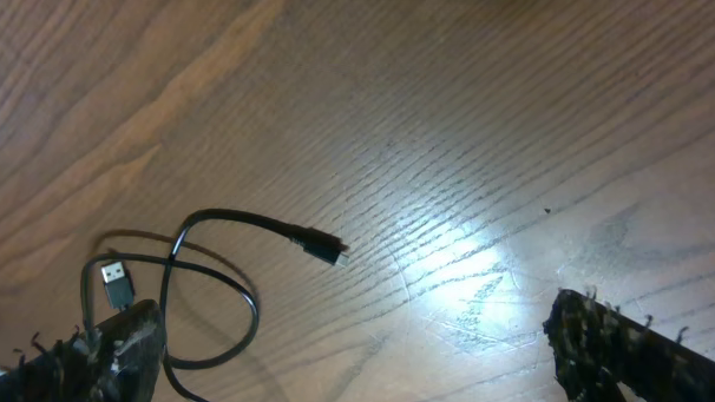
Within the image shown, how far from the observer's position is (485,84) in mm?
184

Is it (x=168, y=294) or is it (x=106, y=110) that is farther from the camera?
(x=168, y=294)

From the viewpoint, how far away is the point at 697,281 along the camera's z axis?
206mm

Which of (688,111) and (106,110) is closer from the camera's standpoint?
(688,111)

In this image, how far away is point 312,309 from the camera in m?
0.251

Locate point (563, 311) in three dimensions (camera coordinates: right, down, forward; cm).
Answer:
(4.8, 2.6, 9.0)

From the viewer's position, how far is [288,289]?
9.74 inches

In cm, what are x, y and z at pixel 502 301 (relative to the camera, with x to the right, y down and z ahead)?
(8.5, 5.9, 22.8)

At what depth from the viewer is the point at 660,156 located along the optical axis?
18.5cm

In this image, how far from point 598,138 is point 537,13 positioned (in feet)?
0.217

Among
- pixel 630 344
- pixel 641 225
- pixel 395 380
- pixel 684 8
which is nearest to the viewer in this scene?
pixel 630 344

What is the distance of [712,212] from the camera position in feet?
0.629

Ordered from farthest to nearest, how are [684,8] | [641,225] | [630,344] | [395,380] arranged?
[395,380] > [641,225] > [684,8] > [630,344]

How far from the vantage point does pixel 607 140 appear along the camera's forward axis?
0.610ft

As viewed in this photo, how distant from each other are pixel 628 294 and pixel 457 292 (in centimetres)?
9.2

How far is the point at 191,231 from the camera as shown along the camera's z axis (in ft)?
0.792

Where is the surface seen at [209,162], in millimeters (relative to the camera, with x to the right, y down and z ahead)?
(-87, -23, 221)

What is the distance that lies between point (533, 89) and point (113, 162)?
24.0 cm

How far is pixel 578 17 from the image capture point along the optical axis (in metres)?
0.168

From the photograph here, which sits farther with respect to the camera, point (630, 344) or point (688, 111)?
point (688, 111)

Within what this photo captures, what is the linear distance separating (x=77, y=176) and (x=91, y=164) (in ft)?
0.051

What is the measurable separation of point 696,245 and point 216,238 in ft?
0.873

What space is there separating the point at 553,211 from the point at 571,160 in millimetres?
28
